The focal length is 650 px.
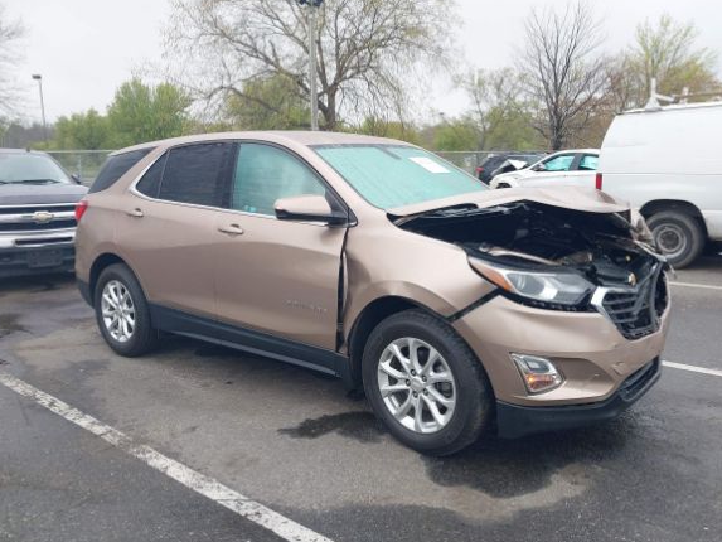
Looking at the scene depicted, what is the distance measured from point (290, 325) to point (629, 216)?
2145 mm

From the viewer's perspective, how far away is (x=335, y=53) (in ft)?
82.0

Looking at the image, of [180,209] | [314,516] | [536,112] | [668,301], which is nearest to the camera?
[314,516]

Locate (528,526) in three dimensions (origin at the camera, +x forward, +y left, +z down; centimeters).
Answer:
(280, -72, 110)

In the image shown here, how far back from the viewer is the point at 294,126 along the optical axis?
26313 millimetres

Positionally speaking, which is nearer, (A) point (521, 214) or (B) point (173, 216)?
(A) point (521, 214)

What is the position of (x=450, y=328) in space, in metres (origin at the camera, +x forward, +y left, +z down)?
(3.22, -0.44, 0.28)

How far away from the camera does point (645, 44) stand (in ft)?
109

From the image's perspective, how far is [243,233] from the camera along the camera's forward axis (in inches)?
162

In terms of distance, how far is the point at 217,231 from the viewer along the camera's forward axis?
428cm

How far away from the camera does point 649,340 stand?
3.28m

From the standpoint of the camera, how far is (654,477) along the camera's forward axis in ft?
10.5

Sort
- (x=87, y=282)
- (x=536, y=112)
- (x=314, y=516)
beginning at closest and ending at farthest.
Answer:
(x=314, y=516)
(x=87, y=282)
(x=536, y=112)

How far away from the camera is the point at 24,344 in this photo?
220 inches

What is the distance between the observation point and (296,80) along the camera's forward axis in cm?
2499

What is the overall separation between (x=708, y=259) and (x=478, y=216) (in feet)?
24.1

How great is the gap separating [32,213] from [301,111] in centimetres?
1932

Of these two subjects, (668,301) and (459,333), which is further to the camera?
(668,301)

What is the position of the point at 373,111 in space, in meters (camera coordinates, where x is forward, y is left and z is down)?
(24.97, -0.49, -6.15)

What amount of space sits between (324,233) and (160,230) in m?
1.57

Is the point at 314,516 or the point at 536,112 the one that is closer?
the point at 314,516

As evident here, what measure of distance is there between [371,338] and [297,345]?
60cm

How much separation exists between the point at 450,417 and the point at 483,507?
0.47 m
